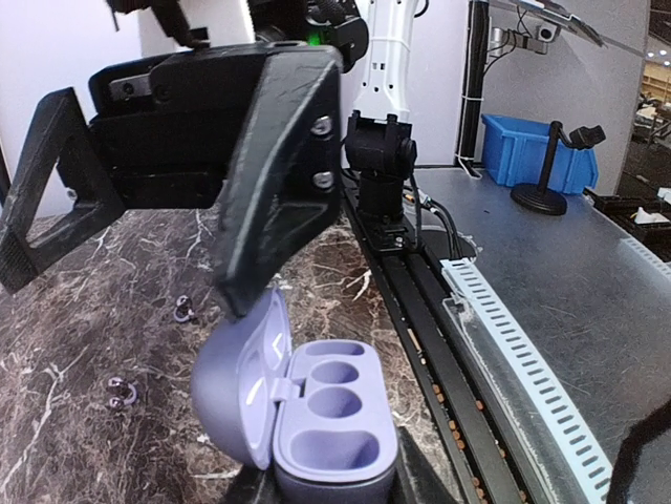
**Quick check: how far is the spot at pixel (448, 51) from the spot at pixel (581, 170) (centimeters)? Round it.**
35

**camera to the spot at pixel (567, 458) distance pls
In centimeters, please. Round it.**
20

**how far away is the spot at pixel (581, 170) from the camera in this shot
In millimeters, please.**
585

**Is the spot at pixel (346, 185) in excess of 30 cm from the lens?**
Yes.

